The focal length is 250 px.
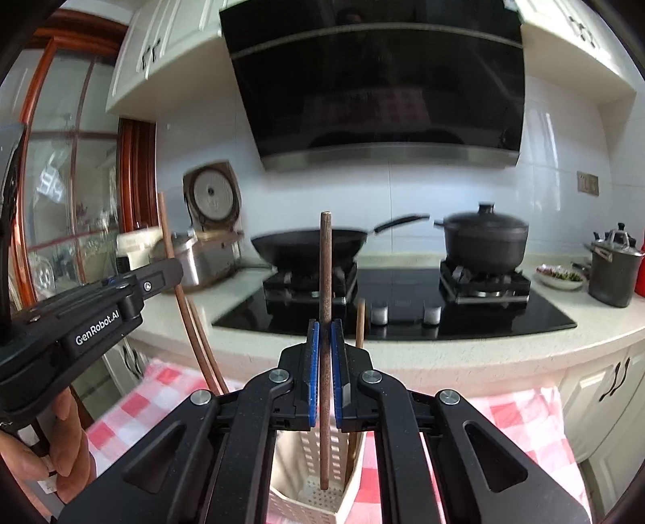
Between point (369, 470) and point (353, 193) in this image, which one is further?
point (353, 193)

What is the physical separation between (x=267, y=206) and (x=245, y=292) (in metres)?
0.401

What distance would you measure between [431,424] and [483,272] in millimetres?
542

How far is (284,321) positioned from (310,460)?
30.6 centimetres

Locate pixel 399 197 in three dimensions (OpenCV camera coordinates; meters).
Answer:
(0.265, -0.242, 0.827)

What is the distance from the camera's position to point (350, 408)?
0.217 feet

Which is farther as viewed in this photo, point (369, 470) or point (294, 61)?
point (294, 61)

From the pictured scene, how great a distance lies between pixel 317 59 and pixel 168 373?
35.42 inches

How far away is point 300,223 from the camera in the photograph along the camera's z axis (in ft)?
3.075

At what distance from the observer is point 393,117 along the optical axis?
62.2cm

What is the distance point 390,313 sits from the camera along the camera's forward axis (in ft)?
1.635

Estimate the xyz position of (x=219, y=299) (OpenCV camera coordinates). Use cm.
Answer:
(-29.3, 9.2, 65.2)

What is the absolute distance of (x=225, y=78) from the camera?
2.503 ft

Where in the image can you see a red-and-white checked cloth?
(521, 415)

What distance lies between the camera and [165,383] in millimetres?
417

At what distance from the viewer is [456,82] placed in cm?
48.9

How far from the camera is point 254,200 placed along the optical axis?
956 millimetres

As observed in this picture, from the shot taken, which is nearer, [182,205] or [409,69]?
[409,69]
